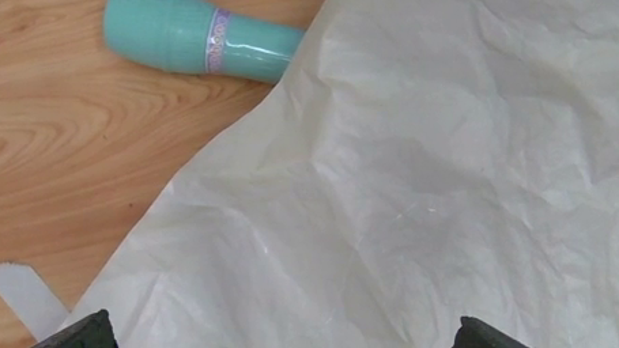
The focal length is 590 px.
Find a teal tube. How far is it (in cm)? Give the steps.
Position in the image: (169, 29)
Edges: (190, 73), (209, 3)
Size in pixels = sqrt((209 - 190)**2 + (73 - 3)**2) = 73 px
Actual size ~ 4.0 cm
Distance from the camera = focal length * actual size / size in pixels = 590 * 4.0 / 73 = 32.3 cm
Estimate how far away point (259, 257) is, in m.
0.309
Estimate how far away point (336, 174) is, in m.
0.337
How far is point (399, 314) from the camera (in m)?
0.341
